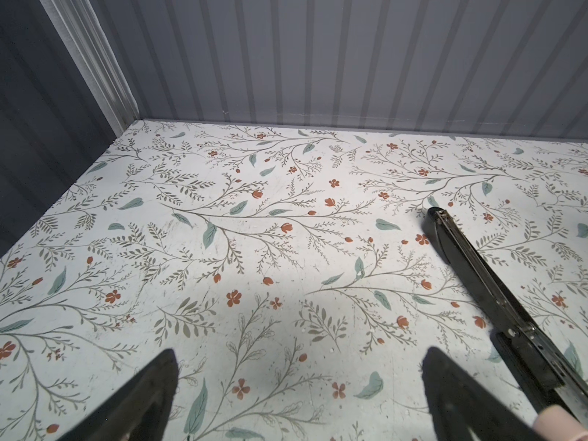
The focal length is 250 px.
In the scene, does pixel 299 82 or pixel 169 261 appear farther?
pixel 299 82

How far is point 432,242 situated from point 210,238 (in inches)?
10.95

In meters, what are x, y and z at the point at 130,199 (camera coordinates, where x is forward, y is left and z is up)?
(0.360, 0.234, 0.028)

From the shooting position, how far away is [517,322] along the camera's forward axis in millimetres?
216

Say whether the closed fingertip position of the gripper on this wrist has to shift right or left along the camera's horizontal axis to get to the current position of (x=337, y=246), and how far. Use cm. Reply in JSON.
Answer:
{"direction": "right", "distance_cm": 5.3}

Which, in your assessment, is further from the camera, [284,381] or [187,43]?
[187,43]

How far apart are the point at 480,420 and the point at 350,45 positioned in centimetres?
48.0

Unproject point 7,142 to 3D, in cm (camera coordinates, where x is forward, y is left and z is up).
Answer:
(34.6, 38.9, 10.0)

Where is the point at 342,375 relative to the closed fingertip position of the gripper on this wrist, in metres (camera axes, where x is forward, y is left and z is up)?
(0.124, -0.042, -0.077)

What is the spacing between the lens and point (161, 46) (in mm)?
448

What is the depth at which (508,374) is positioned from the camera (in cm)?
21.3

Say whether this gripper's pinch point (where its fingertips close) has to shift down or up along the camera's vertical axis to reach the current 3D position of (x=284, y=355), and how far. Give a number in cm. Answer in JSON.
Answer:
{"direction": "down", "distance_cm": 6.6}

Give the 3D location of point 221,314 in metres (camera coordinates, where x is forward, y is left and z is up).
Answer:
(0.254, 0.074, -0.089)

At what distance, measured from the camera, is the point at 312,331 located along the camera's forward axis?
0.792 feet

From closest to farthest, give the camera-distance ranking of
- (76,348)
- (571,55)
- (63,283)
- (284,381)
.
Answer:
(284,381), (76,348), (63,283), (571,55)

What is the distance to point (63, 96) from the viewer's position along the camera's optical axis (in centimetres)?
41.9

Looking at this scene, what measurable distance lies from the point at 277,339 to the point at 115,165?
37.5 cm

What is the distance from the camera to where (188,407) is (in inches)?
8.09

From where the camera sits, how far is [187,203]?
0.354 metres

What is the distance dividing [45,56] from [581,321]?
761 millimetres

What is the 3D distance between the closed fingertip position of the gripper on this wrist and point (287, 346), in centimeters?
15.2

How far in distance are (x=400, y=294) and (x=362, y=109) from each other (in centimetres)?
35.9

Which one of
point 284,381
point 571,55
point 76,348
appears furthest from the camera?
point 571,55

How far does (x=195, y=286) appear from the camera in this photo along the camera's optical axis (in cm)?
27.4

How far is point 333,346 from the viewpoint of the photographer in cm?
23.3

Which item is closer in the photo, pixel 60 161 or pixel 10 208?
pixel 10 208

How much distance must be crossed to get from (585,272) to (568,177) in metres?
0.187
